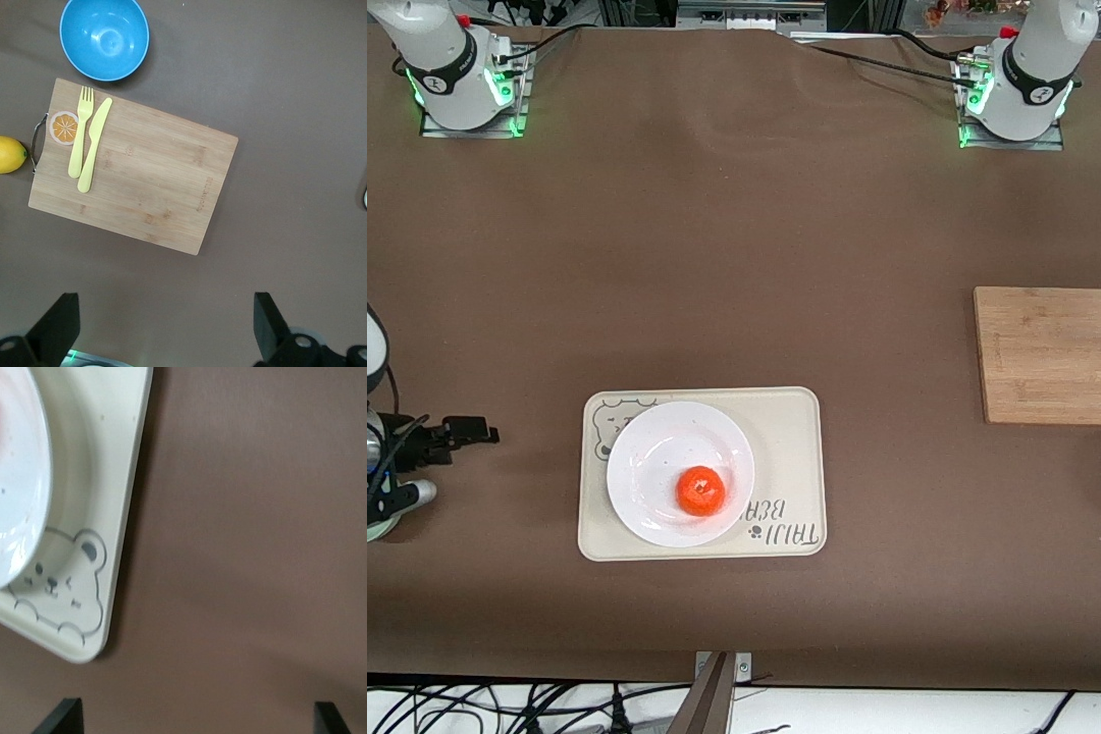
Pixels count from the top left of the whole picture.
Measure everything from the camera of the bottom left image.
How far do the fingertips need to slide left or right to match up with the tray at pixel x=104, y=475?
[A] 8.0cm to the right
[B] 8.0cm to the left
[B]
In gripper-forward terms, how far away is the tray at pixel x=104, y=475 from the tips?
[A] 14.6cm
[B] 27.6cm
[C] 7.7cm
[A]
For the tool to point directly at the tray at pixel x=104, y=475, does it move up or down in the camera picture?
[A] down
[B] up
[B]
